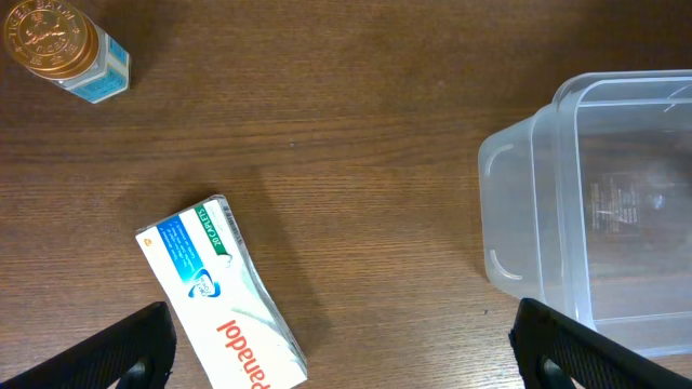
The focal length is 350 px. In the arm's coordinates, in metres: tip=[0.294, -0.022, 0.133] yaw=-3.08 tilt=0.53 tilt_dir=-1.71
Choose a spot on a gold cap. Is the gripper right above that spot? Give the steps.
Gold cap: pixel (49, 32)
Spot straight below the gripper: (320, 258)
Offset right in the image ≈ -0.139 m
Offset up in the image ≈ 0.118 m
Image right, in the arm's axes = (cos(yaw), sin(yaw)) = (cos(-3.08), sin(-3.08)) = (-0.998, -0.062)
Image up, in the arm's axes = (-sin(yaw), cos(yaw)) = (0.062, -0.998)
Move = offset right × image right + offset up × image up = -0.139 × (-0.998, -0.062) + 0.118 × (0.062, -0.998) = (0.146, -0.109) m
Goal = tip + move = (0.294, -0.022) + (0.146, -0.109) = (0.440, -0.131) m
Distance to move = √(0.146² + (-0.109)²) = 0.182 m
Lined up (within 0.02 m)? 0.182 ≥ 0.02, so no
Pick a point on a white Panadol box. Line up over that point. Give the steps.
White Panadol box: pixel (249, 351)
Spot straight below the gripper: (320, 258)
Offset right in the image ≈ -0.040 m
Offset up in the image ≈ -0.049 m
Image right, in the arm's axes = (cos(yaw), sin(yaw)) = (cos(-3.08), sin(-3.08)) = (-0.998, -0.062)
Image up, in the arm's axes = (-sin(yaw), cos(yaw)) = (0.062, -0.998)
Move = offset right × image right + offset up × image up = -0.040 × (-0.998, -0.062) + (-0.049) × (0.062, -0.998) = (0.037, 0.051) m
Goal = tip + move = (0.294, -0.022) + (0.037, 0.051) = (0.331, 0.029) m
Distance to move = √(0.037² + 0.051²) = 0.063 m
Already lined up (within 0.02 m)? 0.063 ≥ 0.02, so no
